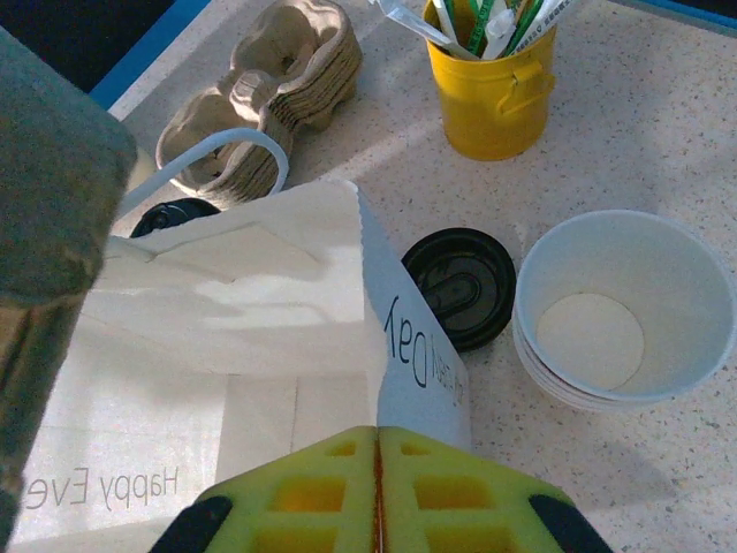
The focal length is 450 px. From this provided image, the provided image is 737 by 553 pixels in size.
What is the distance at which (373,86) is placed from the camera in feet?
1.53

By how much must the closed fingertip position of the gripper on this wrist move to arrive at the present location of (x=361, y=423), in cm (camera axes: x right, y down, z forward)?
(-0.8, 7.4, 25.2)

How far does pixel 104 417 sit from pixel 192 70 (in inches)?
18.08

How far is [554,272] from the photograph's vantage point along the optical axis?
0.25 meters

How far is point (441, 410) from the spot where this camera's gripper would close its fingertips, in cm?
8.6

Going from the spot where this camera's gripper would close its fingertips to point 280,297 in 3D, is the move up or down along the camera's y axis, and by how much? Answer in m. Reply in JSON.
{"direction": "up", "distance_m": 0.027}

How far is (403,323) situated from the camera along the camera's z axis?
13.1cm

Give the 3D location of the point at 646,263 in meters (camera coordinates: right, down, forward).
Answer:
(0.140, -0.009, 0.227)

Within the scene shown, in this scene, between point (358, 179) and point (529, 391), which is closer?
point (529, 391)

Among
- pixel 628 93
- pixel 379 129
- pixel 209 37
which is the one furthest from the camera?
pixel 209 37

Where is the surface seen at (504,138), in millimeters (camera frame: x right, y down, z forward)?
(111, -117, 370)

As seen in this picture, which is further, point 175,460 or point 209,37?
point 209,37

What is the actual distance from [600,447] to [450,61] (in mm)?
280

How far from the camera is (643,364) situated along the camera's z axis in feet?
0.83

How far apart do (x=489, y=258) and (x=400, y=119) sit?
19.1cm

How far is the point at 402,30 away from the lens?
18.97 inches

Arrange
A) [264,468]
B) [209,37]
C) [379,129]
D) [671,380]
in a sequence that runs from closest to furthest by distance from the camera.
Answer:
[264,468] → [671,380] → [379,129] → [209,37]

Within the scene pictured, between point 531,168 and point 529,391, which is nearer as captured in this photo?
point 529,391

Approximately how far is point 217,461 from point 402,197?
0.896 ft

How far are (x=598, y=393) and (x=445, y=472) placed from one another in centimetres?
14.5

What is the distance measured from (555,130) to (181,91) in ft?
1.44

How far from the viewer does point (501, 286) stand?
313 mm

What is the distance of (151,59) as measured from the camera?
0.60 m

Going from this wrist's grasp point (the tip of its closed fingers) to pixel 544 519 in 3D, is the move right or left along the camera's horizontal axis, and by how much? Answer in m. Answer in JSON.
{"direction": "right", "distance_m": 0.021}

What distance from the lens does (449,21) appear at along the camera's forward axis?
32.8 cm

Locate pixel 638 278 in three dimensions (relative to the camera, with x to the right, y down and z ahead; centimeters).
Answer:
(14.5, -0.2, 24.1)

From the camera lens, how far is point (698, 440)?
287 millimetres
